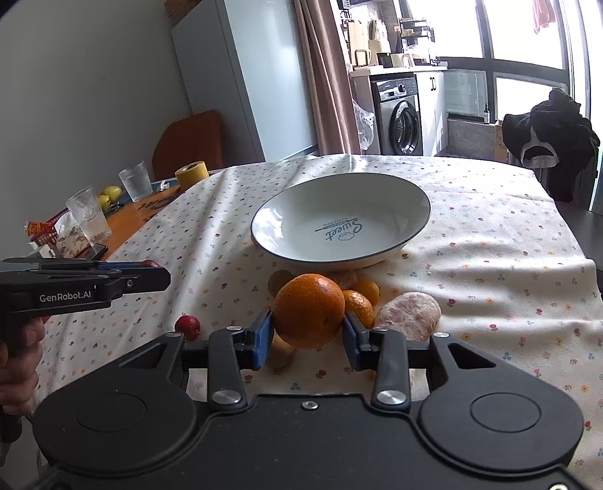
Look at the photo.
Q1. What's the additional depth of the floral tabletop located at [490, 264] compared with the orange located at [309, 310] (cm)? Leave out the unit.
A1. 11.5

Q2. Depth difference? the surface at [234, 87] vs. the surface at [126, 340]. Use cm. Leave out the unit.
A2. 73.7

Q3. Please estimate how far the floral tabletop located at [490, 264] lies from the orange located at [309, 310]. Use cm. Leave out the unit.
A3. 21.6

